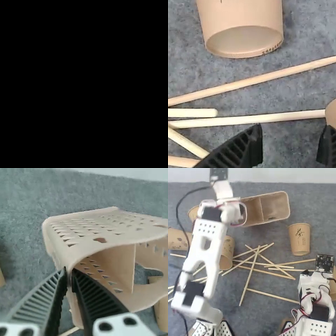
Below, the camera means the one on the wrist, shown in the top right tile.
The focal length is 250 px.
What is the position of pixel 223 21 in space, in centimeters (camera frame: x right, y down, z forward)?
(-1.7, -3.6, 15.4)

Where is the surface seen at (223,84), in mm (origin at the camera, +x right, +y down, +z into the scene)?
(-21, 1, 190)

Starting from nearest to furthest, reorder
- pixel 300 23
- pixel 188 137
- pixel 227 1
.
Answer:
pixel 227 1
pixel 188 137
pixel 300 23

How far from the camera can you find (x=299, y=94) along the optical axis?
180 mm

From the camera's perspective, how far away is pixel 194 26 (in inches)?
8.32

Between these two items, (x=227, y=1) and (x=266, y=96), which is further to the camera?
(x=266, y=96)

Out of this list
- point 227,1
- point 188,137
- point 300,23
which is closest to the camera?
point 227,1

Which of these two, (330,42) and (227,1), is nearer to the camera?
(227,1)

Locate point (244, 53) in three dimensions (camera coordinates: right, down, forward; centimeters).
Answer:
(-0.5, -2.3, 19.0)

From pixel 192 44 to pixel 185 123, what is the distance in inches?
2.50

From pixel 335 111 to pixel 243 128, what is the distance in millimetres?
66

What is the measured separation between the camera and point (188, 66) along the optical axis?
0.198 m

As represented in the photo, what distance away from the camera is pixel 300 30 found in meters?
0.200

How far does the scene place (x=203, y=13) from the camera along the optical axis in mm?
165

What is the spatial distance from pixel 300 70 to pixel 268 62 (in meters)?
0.026

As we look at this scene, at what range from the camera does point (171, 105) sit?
185mm

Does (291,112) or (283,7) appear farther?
(283,7)

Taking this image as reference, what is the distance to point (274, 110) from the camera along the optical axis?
0.179 metres

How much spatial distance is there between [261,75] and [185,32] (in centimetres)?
7.2

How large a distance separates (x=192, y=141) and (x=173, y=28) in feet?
0.302

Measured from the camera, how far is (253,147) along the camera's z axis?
0.387ft

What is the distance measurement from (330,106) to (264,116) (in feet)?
0.159

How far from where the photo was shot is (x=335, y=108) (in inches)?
5.56
